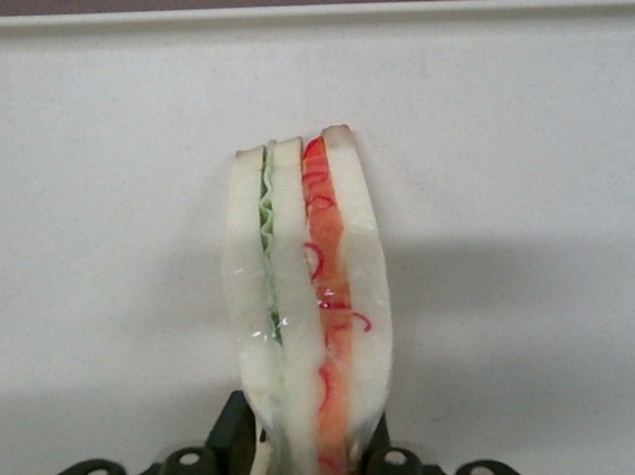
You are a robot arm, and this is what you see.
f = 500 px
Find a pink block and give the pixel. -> No pink block in view
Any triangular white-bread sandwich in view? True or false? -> True
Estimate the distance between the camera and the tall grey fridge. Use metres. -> Not found
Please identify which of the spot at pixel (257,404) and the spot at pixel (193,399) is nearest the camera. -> The spot at pixel (257,404)
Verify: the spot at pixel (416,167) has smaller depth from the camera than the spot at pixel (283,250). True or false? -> False
